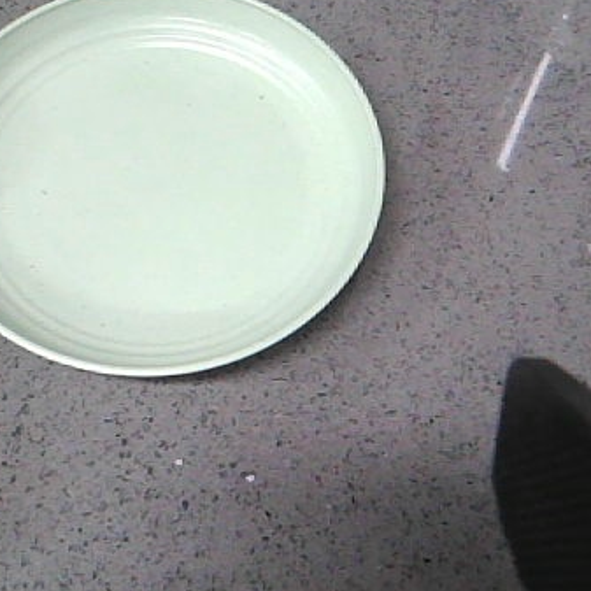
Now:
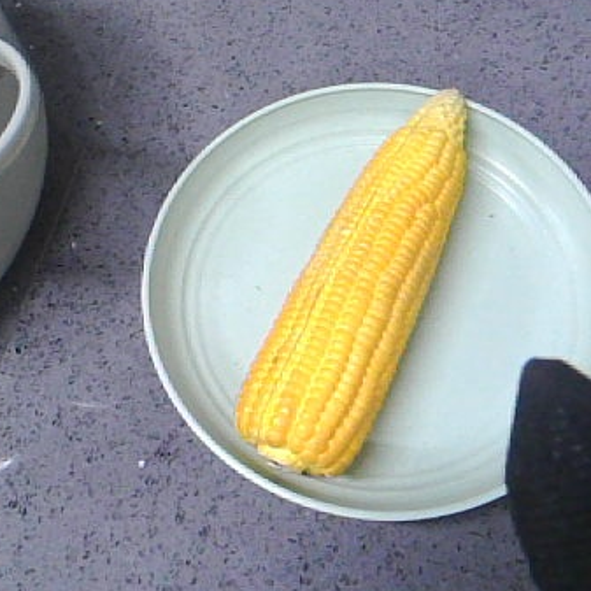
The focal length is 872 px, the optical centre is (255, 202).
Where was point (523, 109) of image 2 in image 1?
[278, 2]
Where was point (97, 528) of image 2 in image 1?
out of view
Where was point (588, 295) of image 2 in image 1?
[352, 151]
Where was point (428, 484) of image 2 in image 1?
[230, 340]
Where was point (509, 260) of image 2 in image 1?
[281, 134]
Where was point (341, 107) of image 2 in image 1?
[104, 11]
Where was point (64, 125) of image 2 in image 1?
out of view
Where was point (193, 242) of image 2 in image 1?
out of view
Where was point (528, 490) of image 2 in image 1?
on the gripper
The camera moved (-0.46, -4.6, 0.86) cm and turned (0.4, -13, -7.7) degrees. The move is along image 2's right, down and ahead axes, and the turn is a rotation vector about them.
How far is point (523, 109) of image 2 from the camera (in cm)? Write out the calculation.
In image 1: (278, 2)
Lens distortion: small
Corrected for the turn = (278, 2) rotated by (-0.4, 13, 7.7) degrees = (508, 20)
Shift in y = 20 - 109 = -89 px
Pixels from centre = 20 - 202 = -182 px
Depth = (focal length × move down - pixels from centre × move ahead) / shift = (872 × (-4.6) - (-182) × 0.86) / (-89) = (-4011.2 - (-156.52)) / (-89) = -3854.68 / (-89) = 43.3 cm
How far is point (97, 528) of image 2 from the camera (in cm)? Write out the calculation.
In image 1: out of view, so can't triangulate
Depth by eye ≈ 35.0 cm
